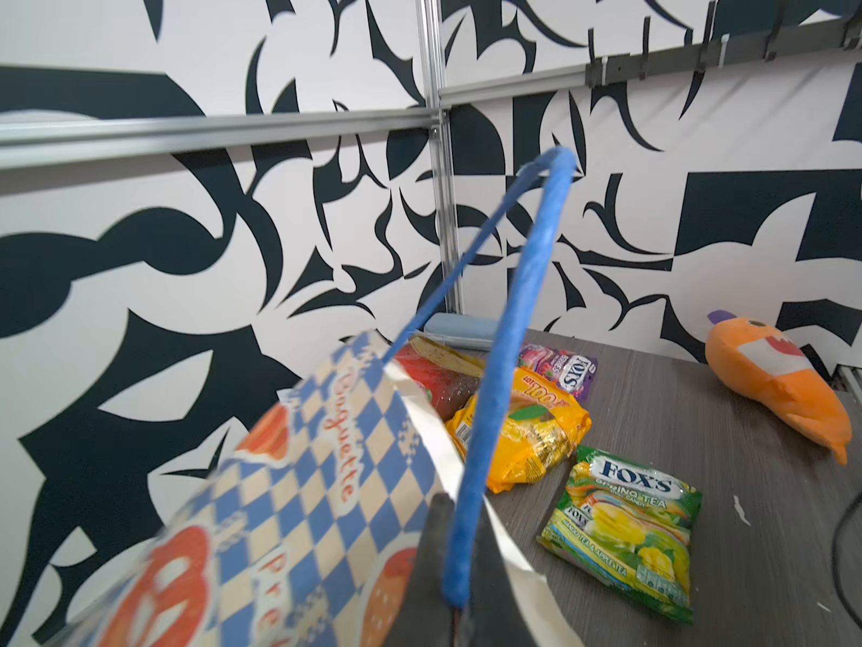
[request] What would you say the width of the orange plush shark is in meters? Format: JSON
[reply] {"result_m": 0.083}
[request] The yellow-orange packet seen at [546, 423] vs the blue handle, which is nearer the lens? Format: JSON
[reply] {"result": "blue handle"}
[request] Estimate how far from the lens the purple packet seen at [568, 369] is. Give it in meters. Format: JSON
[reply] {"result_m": 0.592}
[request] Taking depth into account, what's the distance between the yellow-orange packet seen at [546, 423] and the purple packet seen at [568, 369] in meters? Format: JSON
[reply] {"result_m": 0.156}
